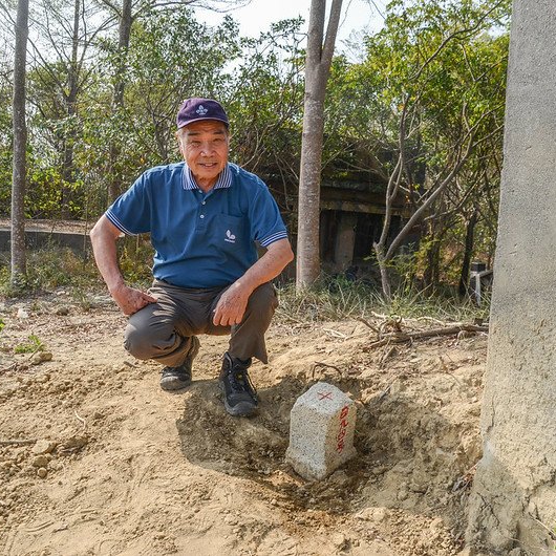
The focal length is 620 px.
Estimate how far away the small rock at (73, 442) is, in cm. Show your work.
Opposite edges: (62, 444), (88, 441)
True span ≈ 11.6 cm
Span in pixels = √((88 - 62)² + (444 - 441)²) = 26 px
Depth = focal length · true span / span in pixels = 620 · 11.6 / 26 = 276.6 cm
